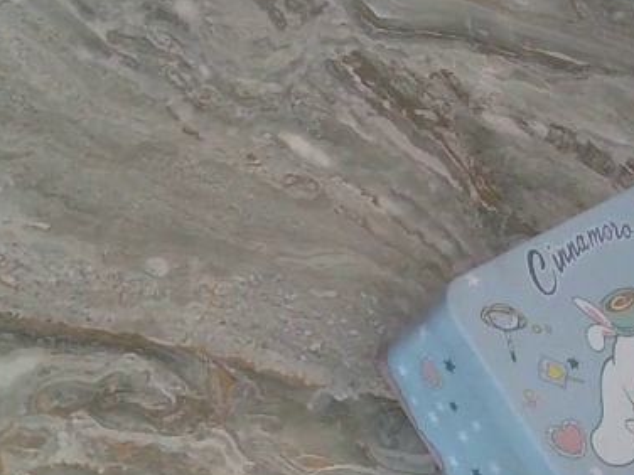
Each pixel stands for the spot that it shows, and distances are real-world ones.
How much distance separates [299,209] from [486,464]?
15.9cm

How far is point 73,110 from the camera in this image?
0.333m

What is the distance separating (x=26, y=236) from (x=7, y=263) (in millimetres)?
15

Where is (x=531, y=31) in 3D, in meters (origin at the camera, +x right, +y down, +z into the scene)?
(0.170, -0.162, 0.522)

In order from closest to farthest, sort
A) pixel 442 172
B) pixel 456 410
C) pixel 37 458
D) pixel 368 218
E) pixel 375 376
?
1. pixel 37 458
2. pixel 456 410
3. pixel 375 376
4. pixel 368 218
5. pixel 442 172

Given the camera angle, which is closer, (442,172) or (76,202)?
(76,202)

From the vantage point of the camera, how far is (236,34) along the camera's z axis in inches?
15.76

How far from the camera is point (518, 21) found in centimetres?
52.2

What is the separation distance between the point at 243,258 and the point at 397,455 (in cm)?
12.0

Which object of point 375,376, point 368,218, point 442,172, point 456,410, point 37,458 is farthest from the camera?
point 442,172

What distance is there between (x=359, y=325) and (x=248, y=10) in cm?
20.9

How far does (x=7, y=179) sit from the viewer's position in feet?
0.995

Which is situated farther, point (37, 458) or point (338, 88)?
point (338, 88)

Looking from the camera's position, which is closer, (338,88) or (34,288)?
(34,288)

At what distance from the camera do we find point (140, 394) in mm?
277

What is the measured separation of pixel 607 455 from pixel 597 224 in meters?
0.116

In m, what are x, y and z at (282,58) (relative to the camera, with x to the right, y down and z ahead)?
(-0.020, -0.106, 0.404)

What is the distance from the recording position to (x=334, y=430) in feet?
0.982

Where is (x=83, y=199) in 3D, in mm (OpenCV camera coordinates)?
(-107, -17, 311)

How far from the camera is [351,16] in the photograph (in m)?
0.448

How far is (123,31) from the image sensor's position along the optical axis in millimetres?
369

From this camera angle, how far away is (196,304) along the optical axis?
30.6 cm

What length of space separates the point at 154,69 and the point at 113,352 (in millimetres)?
161
